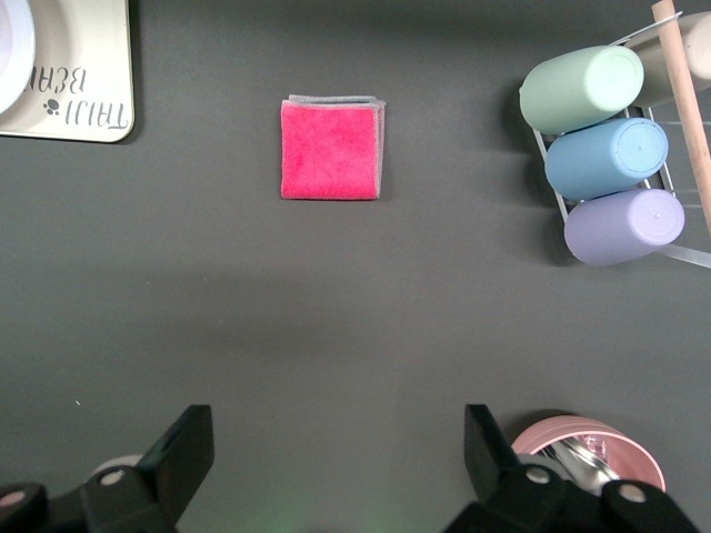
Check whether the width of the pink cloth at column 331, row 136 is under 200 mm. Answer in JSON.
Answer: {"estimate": true}
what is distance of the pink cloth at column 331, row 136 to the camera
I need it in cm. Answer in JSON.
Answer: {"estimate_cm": 51.2}
